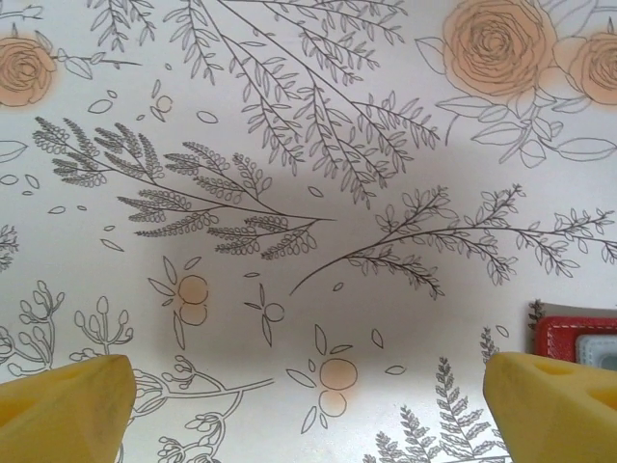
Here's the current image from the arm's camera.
- The red card holder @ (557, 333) sideways from the fingers: how far? Reply in plain English.
- 79 millimeters to the right to line up with the red card holder.
- The red card holder — how far ahead of the fingertips along the approach axis? Reply in plain English.
- The red card holder: 27 millimeters.
